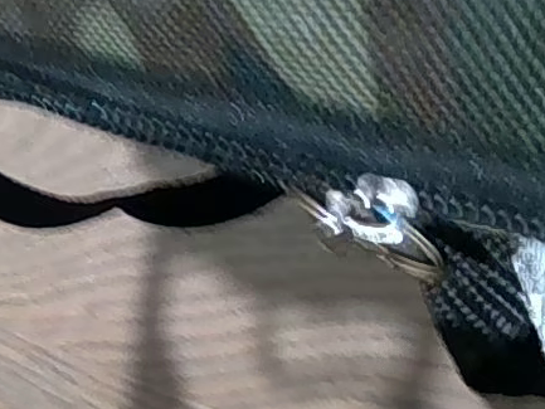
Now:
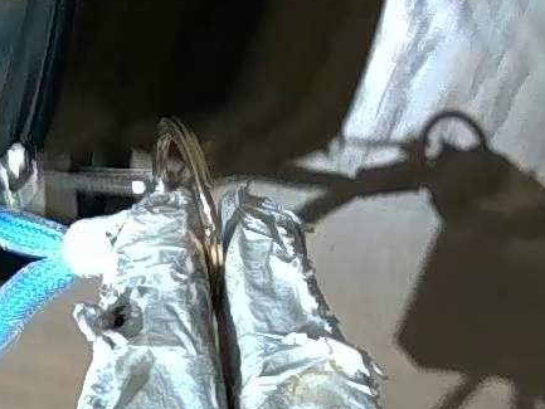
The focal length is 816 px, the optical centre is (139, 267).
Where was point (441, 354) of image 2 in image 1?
out of view
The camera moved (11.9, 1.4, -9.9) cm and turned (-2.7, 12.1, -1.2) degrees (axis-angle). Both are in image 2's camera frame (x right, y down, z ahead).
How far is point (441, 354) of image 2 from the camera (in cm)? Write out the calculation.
Same point in image 1: out of view, so can't triangulate
Estimated depth ≈ 28.6 cm
